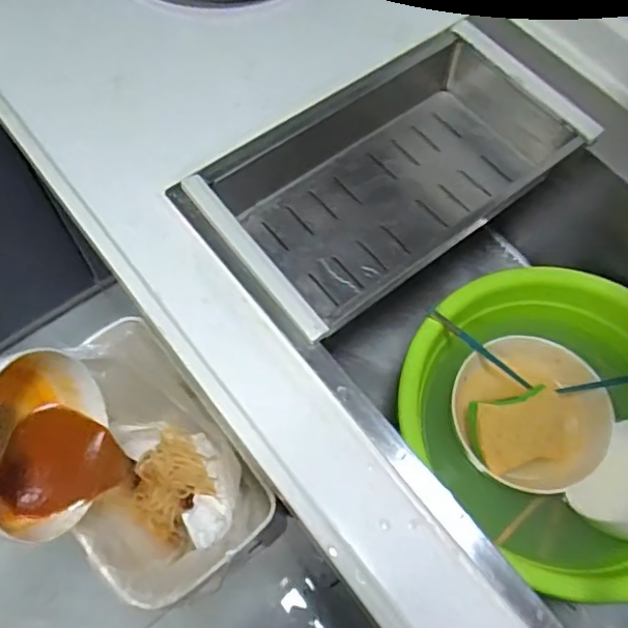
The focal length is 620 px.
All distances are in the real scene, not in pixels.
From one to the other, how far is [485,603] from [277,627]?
0.86 metres

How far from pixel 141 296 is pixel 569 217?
52.8cm

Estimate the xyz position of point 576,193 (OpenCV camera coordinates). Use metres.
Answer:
(0.318, -0.146, 0.746)

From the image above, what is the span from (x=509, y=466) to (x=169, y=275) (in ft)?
1.22

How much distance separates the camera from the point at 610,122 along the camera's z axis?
0.68 metres

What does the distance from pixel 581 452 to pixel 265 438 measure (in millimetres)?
326

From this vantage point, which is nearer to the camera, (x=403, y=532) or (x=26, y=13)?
(x=403, y=532)

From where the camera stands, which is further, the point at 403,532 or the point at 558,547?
the point at 558,547

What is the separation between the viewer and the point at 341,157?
0.69 meters

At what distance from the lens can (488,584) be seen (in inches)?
17.69

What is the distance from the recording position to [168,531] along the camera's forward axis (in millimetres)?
718

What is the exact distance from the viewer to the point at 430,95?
0.73m

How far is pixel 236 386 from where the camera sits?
50.8cm

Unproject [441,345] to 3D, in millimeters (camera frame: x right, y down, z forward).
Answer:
(132, 33, 637)

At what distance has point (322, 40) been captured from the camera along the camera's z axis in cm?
69.1

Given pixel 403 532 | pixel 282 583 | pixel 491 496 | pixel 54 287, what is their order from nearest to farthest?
pixel 403 532
pixel 491 496
pixel 282 583
pixel 54 287

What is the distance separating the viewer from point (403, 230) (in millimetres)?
649

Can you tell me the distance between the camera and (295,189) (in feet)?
2.21

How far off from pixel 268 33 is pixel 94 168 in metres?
0.26

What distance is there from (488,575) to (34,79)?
2.099ft

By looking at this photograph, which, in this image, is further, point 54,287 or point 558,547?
point 54,287

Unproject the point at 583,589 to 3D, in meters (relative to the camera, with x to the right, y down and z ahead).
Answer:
(0.238, 0.243, 0.544)

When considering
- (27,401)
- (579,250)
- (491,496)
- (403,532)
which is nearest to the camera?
(403,532)
